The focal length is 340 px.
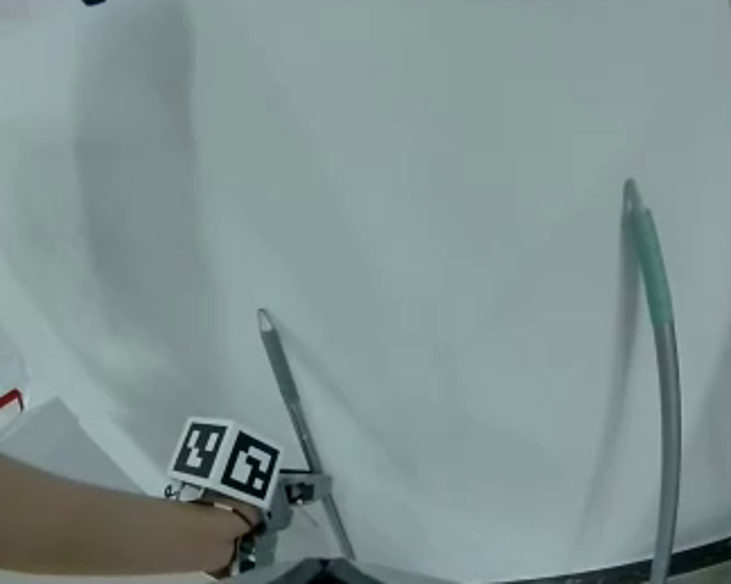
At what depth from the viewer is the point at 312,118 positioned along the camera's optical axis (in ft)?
1.051

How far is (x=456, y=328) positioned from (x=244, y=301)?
25.0cm

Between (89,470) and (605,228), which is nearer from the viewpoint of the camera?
(605,228)

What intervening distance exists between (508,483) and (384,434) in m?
0.188

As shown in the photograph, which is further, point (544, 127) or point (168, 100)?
point (168, 100)

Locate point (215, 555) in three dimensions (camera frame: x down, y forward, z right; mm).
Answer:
(226, 218, -131)

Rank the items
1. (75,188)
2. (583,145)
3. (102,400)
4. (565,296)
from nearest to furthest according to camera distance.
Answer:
(583,145)
(565,296)
(75,188)
(102,400)

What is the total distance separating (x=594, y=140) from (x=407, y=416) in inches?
13.61

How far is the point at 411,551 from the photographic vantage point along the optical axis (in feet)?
1.633

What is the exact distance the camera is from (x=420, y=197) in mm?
323

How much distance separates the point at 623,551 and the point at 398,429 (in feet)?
1.473

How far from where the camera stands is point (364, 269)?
357 millimetres

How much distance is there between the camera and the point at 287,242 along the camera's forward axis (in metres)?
0.368

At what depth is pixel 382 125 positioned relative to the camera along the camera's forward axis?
309mm

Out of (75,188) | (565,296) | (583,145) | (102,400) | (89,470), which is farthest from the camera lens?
(102,400)

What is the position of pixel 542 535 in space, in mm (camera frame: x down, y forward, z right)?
(356, 413, 293)

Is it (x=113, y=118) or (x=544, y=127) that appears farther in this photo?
(x=113, y=118)

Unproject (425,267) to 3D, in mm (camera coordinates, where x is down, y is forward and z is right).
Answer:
(-25, 342, 58)

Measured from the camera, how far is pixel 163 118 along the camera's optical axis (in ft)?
1.145

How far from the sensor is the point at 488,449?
389mm

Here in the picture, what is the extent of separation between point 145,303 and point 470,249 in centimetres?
43.9

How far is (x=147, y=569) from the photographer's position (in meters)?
0.169

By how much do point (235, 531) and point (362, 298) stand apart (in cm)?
26.7
